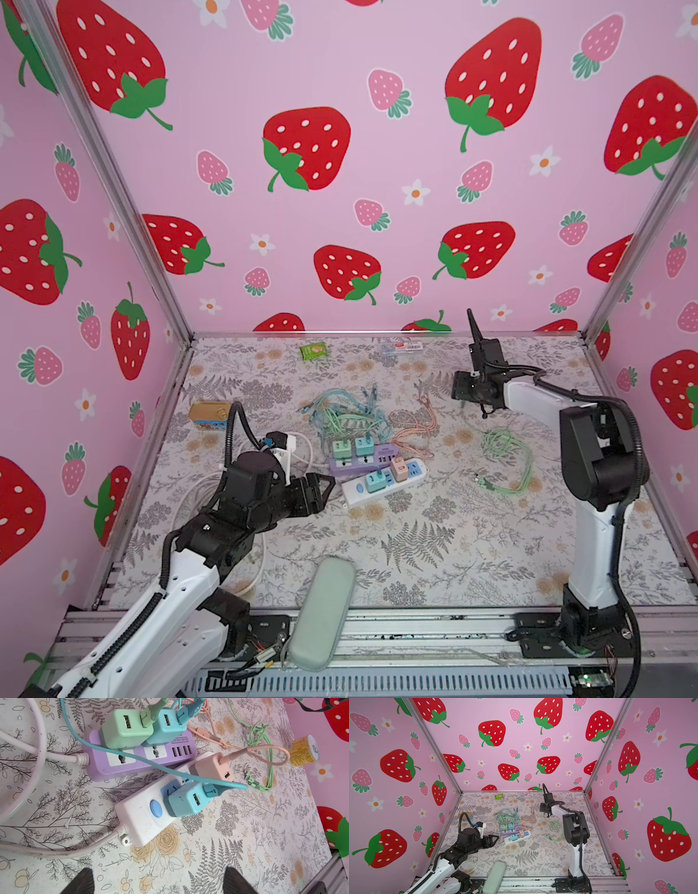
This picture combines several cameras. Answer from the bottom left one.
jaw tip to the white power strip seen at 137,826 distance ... 11.5 centimeters
